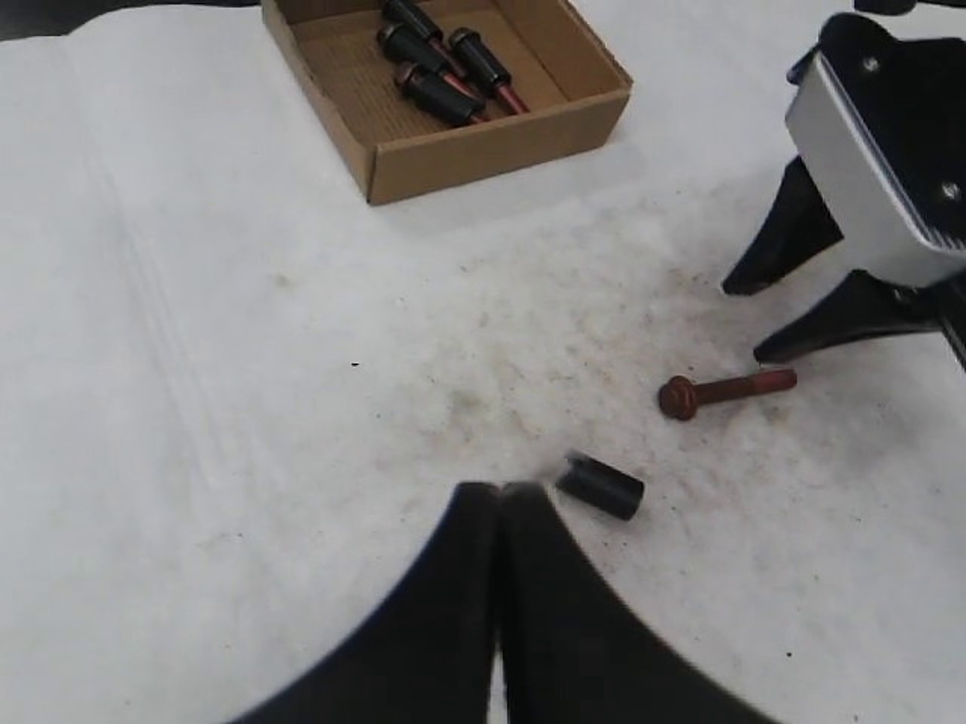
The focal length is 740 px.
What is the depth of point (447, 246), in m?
0.375
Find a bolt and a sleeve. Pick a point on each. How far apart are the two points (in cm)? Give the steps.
Bolt: at (723, 391), depth ≈ 34.5 cm
Sleeve: at (601, 487), depth ≈ 30.3 cm
Gap across the image ≈ 7.3 cm
Depth gap = 34.5 − 30.3 = 4.2 cm
Total distance = √(gap across the image² + depth gap²) = √(7.3² + 4.2²) = 8.4 cm
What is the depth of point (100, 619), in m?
0.256
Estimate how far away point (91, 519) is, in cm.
27.3
